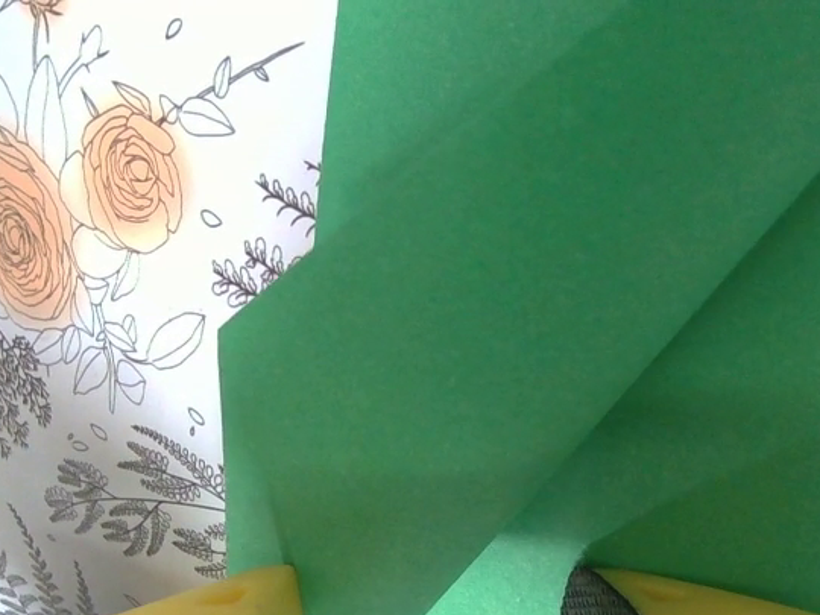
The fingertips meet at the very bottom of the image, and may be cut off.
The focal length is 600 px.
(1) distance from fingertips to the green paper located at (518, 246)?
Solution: 0.06 meters
